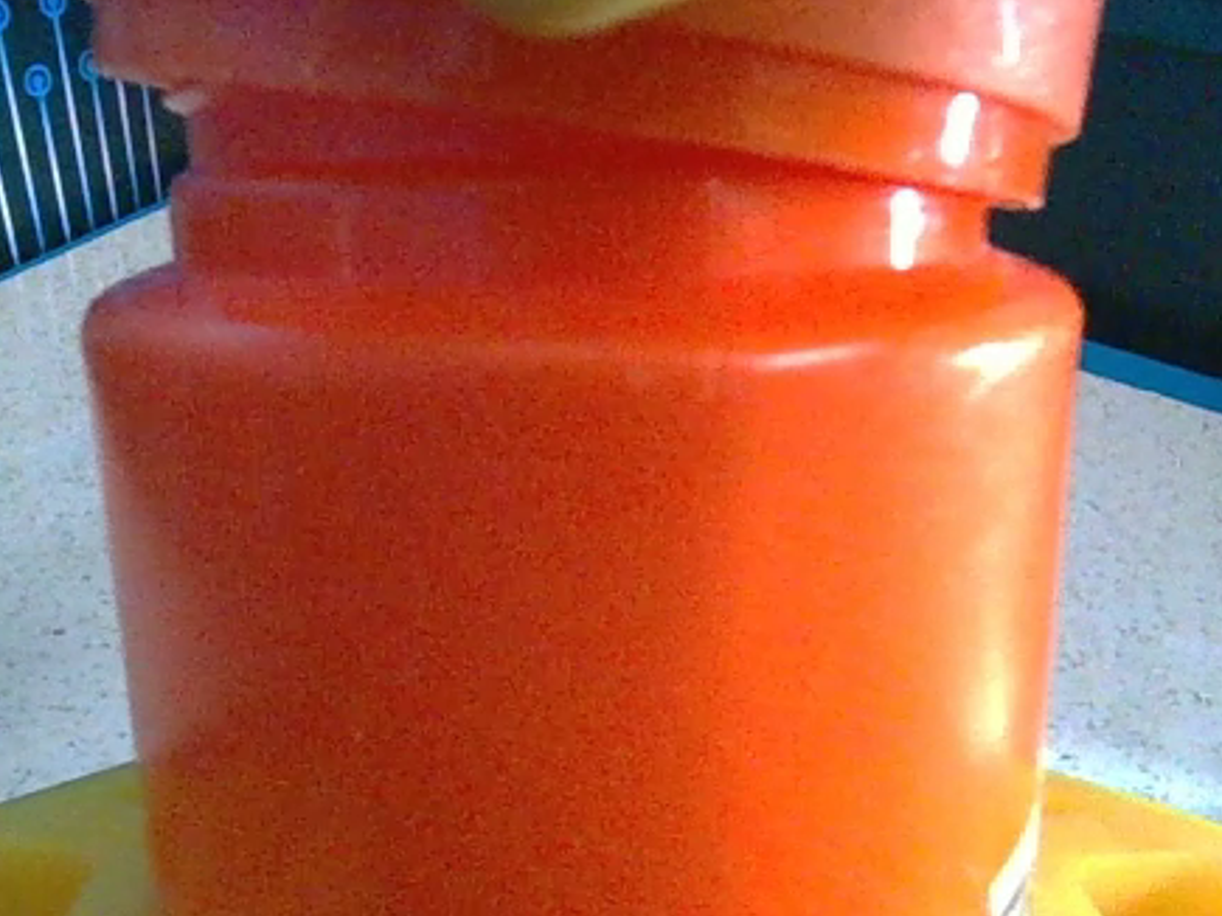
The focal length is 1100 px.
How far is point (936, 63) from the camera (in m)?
0.044
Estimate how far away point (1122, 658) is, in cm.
42.5
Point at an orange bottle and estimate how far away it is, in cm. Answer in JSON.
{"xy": [585, 406], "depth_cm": 4.3}
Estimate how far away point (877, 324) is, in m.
0.046
